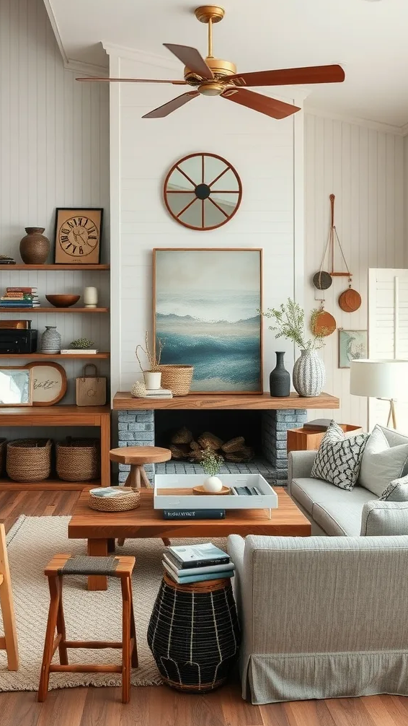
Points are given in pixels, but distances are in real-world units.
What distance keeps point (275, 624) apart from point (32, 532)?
102 inches

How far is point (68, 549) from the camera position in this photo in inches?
171

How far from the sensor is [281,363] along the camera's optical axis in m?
5.82

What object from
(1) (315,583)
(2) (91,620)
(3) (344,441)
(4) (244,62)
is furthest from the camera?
(4) (244,62)

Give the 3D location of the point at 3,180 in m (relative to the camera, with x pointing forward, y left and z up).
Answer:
(6.26, 1.73, 1.57)

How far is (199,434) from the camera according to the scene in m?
6.38

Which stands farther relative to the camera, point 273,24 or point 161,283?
point 161,283

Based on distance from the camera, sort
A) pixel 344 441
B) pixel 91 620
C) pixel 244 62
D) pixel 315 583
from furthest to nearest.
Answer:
pixel 244 62
pixel 344 441
pixel 91 620
pixel 315 583

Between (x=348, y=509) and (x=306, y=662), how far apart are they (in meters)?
1.22

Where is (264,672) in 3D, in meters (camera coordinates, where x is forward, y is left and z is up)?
(2.61, -0.22, -1.11)

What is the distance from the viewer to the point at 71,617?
337 cm

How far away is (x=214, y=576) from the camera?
2682 millimetres

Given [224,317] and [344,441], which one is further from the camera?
[224,317]

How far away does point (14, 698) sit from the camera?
2667mm

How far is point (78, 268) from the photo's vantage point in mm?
6133

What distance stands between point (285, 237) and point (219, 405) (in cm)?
153

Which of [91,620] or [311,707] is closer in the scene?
[311,707]

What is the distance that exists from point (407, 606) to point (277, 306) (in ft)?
12.1

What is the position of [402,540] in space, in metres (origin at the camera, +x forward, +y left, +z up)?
(2.62, -0.72, -0.64)

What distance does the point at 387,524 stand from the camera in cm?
273

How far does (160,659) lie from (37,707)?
1.52 ft

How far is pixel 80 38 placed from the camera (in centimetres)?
559

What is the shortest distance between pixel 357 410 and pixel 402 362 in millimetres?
2150
